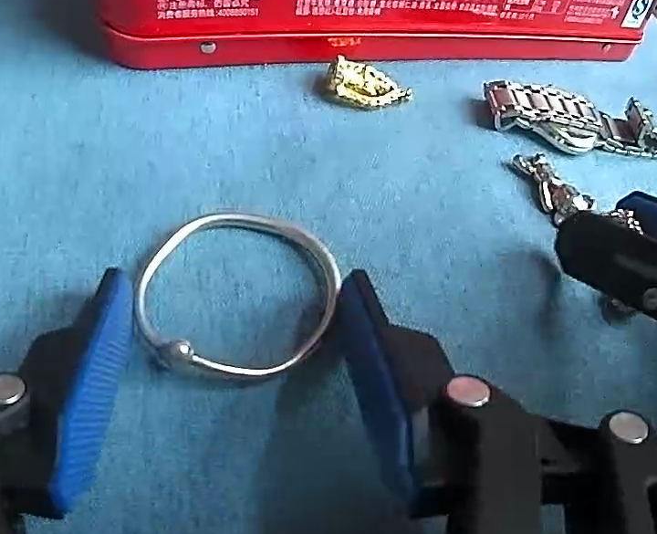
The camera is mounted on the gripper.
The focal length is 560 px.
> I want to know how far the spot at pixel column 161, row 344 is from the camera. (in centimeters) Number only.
11.7
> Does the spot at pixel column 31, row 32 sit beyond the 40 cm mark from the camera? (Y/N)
N.
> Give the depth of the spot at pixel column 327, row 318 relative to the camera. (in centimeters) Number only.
13.1
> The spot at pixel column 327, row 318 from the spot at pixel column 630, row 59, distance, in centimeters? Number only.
21.7
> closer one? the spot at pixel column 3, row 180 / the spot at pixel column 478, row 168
spot at pixel column 3, row 180
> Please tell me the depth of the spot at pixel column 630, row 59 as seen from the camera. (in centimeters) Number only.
23.9
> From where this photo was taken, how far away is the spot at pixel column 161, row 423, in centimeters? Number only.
11.0
